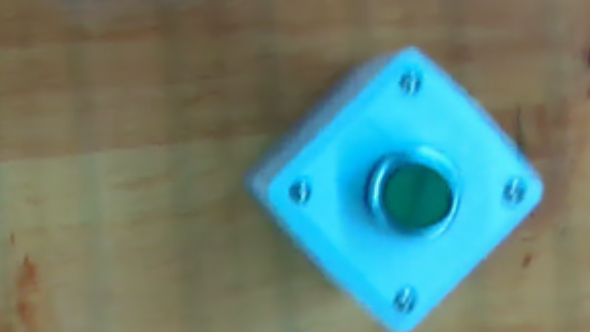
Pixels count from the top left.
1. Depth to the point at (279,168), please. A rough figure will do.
Approx. 32 cm.
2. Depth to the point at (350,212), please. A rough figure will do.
Approx. 32 cm.
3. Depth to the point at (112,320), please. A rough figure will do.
Approx. 38 cm.
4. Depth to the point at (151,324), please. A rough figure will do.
Approx. 38 cm.
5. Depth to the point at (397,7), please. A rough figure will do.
Approx. 40 cm.
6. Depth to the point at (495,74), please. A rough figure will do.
Approx. 41 cm.
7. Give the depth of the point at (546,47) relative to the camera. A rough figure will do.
Approx. 41 cm.
